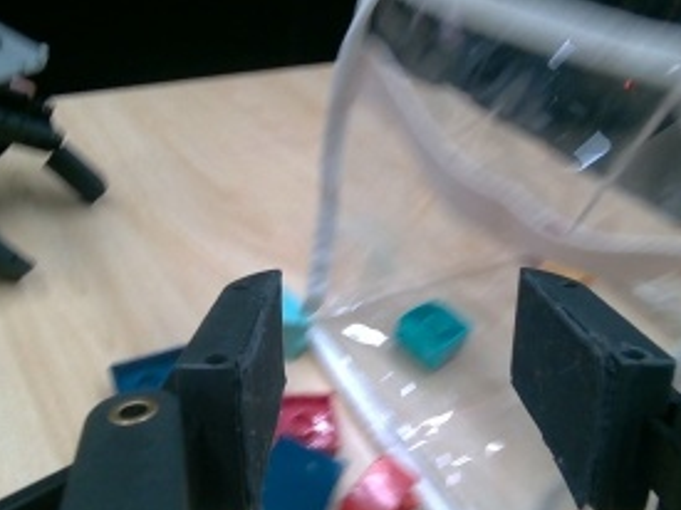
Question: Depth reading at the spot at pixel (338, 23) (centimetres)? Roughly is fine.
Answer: 150 centimeters.

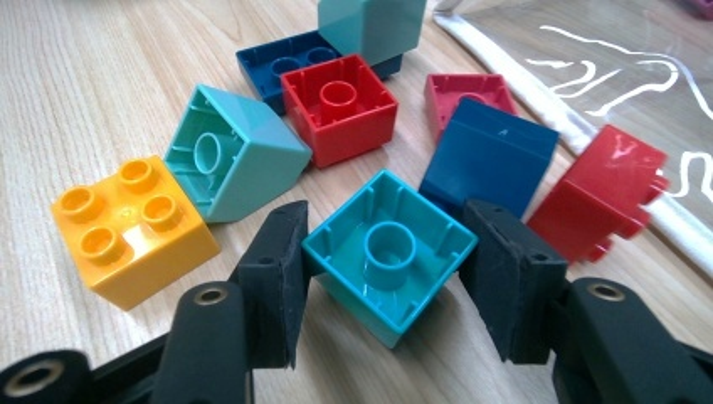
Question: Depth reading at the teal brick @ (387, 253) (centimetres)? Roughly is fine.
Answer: 9 centimeters.

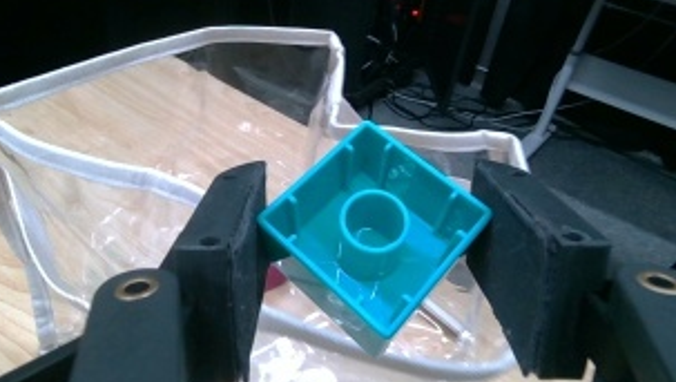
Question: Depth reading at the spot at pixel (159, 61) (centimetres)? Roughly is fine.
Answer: 29 centimeters.

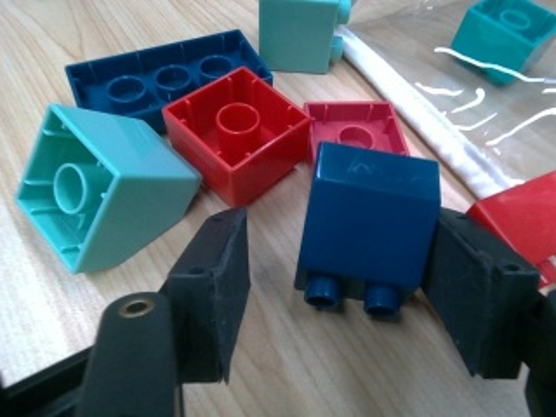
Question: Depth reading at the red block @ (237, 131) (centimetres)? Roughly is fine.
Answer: 12 centimeters.

